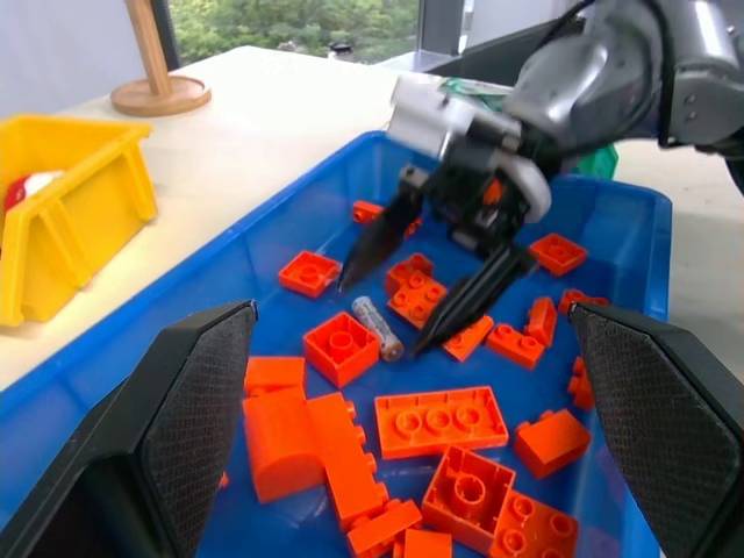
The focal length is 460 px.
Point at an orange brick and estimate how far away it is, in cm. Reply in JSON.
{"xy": [549, 444], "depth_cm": 20.7}
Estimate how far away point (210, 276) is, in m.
0.248
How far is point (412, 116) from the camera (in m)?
0.210
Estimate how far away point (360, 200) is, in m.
0.371
